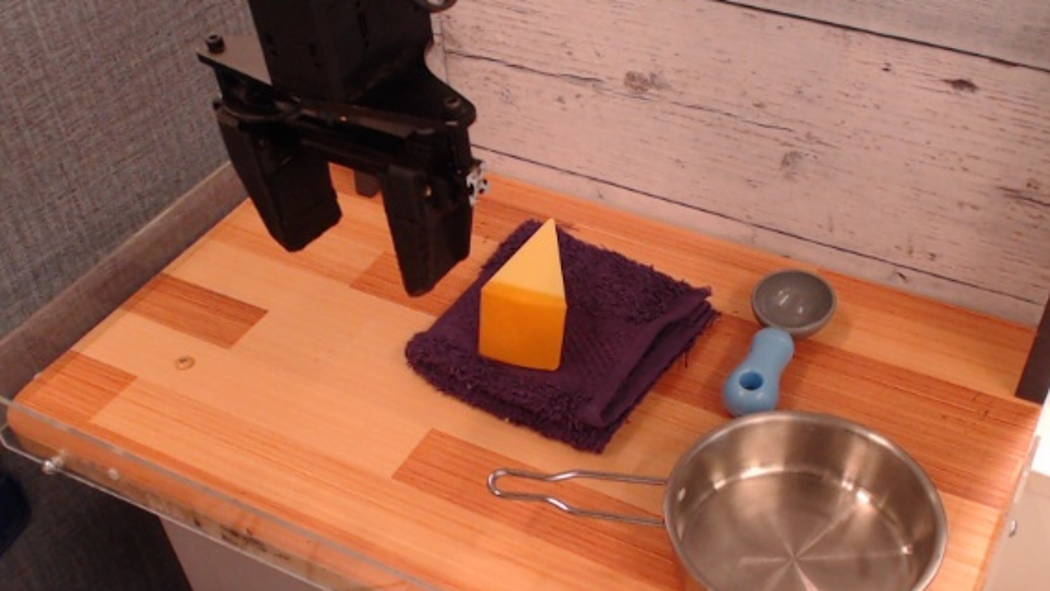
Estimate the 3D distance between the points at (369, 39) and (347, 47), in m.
0.010
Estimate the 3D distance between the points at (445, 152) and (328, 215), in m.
0.083
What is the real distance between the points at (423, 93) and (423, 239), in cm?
4.3
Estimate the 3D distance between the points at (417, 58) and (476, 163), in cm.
4.1
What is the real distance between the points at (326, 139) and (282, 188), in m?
0.033
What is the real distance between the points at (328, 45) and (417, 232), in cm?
5.8
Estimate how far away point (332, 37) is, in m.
0.311
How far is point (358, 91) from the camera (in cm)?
32.7
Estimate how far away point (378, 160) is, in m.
0.340
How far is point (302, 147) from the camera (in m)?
0.355
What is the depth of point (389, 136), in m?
0.343
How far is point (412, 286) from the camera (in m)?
0.358
